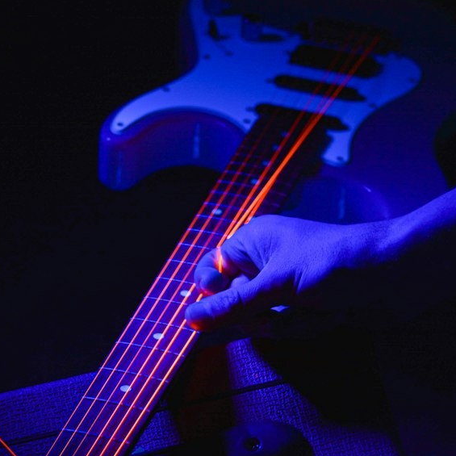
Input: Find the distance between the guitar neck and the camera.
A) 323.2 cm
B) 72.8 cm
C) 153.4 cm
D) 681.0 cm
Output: B
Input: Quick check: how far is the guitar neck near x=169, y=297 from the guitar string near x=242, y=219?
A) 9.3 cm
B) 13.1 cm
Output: A
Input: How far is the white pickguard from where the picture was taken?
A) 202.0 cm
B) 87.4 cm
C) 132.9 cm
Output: B
